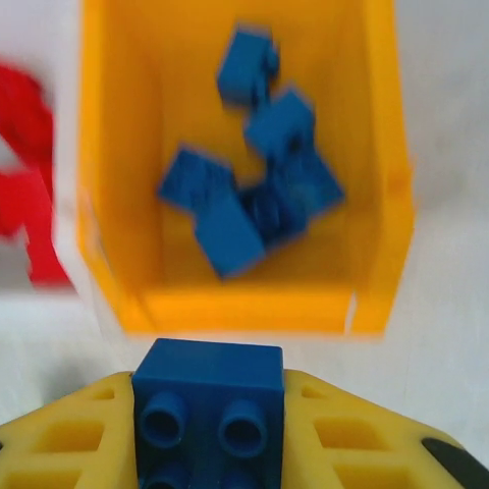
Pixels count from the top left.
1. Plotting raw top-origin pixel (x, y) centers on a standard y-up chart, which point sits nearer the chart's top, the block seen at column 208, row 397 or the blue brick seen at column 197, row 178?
the block
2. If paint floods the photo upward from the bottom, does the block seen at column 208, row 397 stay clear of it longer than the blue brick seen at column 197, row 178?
no
